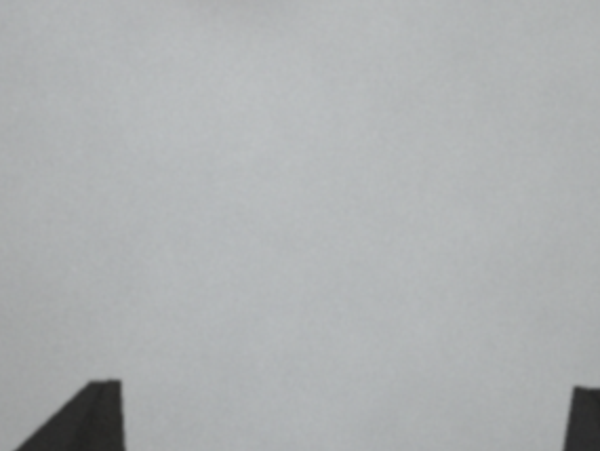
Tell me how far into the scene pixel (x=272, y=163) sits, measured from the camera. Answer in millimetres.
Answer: 314 millimetres.
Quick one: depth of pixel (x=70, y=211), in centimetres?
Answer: The depth is 32.3 centimetres.
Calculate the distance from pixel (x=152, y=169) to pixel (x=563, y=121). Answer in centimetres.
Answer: Straight line: 17.8 centimetres.
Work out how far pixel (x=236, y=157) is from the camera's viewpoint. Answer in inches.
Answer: 12.3 inches, roughly.
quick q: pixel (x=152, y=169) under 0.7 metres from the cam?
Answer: Yes.
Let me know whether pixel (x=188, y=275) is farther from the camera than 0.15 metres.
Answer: Yes.
